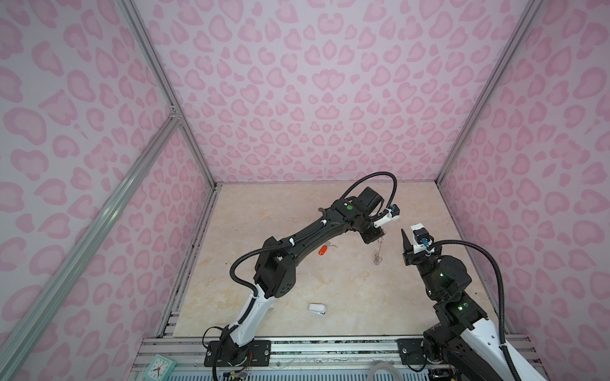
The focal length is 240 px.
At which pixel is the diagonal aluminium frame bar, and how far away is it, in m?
(165, 131), 0.855 m
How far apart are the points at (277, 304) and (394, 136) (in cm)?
85.0
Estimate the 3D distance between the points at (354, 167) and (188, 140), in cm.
76.8
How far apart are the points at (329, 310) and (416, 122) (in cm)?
83.7
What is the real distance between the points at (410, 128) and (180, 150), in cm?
98.4
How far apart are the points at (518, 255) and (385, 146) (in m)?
0.645
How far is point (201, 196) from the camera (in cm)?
118.0
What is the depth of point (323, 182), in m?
1.217
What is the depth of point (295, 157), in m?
1.143
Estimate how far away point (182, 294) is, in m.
0.896
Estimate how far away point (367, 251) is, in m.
0.974
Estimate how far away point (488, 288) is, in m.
0.926
